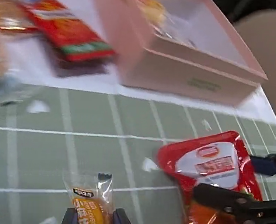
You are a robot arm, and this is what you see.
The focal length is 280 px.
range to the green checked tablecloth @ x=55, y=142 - 20.5 centimeters.
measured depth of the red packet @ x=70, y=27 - 28.0 centimeters.
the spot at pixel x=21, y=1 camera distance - 26.4 centimeters.
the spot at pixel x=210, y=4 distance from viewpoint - 44.3 centimeters.
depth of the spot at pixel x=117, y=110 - 25.9 centimeters.
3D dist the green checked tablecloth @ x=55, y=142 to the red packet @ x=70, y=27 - 13.6 centimeters.
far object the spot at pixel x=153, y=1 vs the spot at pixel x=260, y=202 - The spot at pixel x=153, y=1.
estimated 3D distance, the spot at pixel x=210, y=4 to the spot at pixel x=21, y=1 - 31.3 centimeters.
